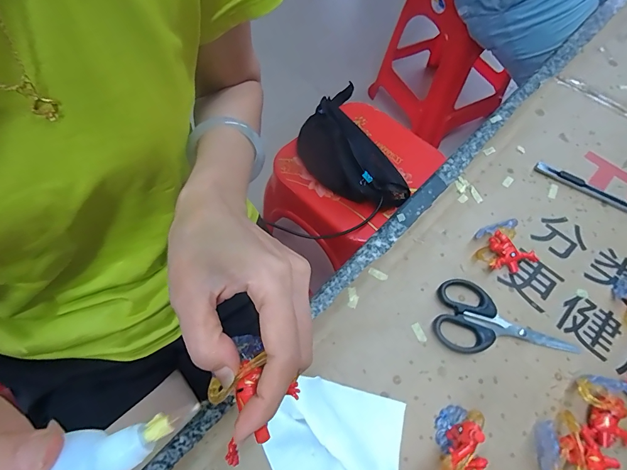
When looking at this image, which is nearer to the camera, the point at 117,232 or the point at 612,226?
the point at 117,232

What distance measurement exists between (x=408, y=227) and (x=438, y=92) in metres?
1.06

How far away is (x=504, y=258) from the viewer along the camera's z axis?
35.0 cm

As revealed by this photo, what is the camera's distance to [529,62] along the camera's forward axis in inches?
39.79

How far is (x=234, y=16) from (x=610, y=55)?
1.947ft

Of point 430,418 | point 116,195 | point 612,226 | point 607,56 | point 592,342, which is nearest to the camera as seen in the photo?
point 116,195

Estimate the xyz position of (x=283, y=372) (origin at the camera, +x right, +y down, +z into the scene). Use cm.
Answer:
(-1.4, 6.2, 16.4)

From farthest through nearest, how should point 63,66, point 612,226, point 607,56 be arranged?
point 607,56 > point 612,226 > point 63,66

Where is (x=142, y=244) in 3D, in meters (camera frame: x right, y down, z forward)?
(-0.156, 0.008, 0.328)

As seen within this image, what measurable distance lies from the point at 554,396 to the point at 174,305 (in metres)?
0.32

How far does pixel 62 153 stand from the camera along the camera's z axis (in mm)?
213

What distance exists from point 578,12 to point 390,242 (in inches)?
39.34

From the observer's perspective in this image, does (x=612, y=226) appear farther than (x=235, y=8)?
Yes

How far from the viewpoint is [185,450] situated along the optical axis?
0.917ft

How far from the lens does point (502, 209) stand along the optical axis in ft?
1.27

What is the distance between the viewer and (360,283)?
1.140 feet

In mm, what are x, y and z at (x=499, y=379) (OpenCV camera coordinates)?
(159, 123, 307)

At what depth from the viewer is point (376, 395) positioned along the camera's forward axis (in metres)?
0.29

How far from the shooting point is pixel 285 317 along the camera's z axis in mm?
172

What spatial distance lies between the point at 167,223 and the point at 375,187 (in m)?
0.41

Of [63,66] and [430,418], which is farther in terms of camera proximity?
[430,418]

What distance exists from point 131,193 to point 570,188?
0.45 metres

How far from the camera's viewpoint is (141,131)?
0.760 ft
